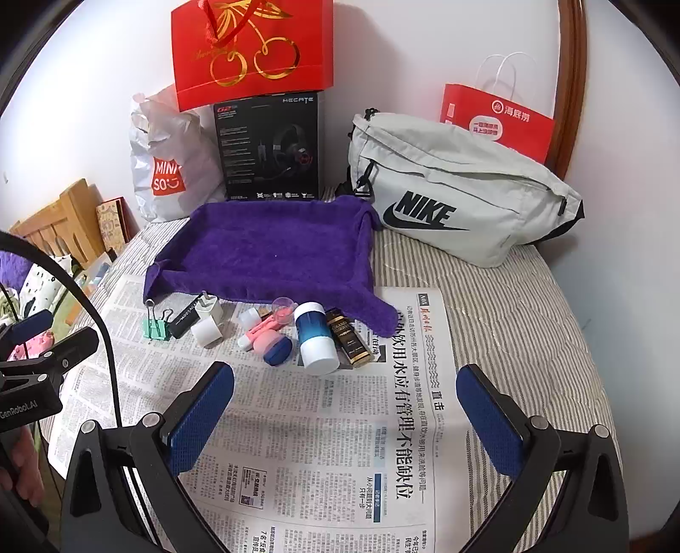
[INFO] depth to the bottle @ (314, 338) (centimeters): 25.7
[INFO] depth to the black-and-gold box @ (351, 338) (centimeters): 28.8
[INFO] depth to the surface at (141, 292) (centimeters): 33.6
[INFO] depth to the surface at (313, 295) (centimeters): 31.0
[INFO] depth to the surface at (465, 161) (centimeters): 35.4
